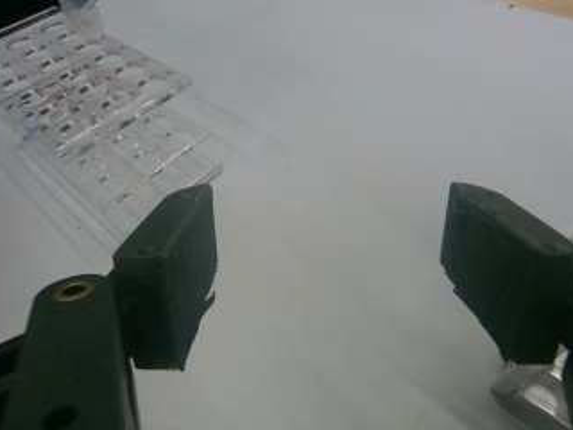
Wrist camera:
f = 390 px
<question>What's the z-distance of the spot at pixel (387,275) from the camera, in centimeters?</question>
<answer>approximately 20.4 centimeters</answer>
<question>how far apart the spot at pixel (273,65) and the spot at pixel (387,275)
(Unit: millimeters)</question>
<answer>approximately 221 millimeters</answer>
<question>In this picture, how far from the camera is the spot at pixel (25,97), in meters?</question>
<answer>approximately 0.224 meters</answer>
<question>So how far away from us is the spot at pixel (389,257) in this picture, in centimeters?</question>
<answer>approximately 21.0 centimeters</answer>
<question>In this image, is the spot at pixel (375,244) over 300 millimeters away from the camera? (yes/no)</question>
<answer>no</answer>
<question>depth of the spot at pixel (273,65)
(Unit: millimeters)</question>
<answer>approximately 339 millimeters</answer>
